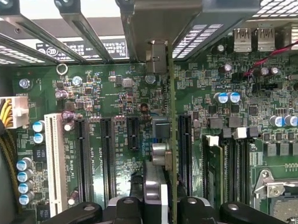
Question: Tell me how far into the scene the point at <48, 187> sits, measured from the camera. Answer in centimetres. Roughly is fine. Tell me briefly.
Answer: The point at <48, 187> appears at a camera distance of 17 centimetres.

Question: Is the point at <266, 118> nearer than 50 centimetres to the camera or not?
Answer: Yes

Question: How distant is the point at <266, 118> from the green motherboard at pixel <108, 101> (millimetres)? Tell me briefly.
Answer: Straight-line distance, the green motherboard at pixel <108, 101> to the point at <266, 118>: 130 millimetres.

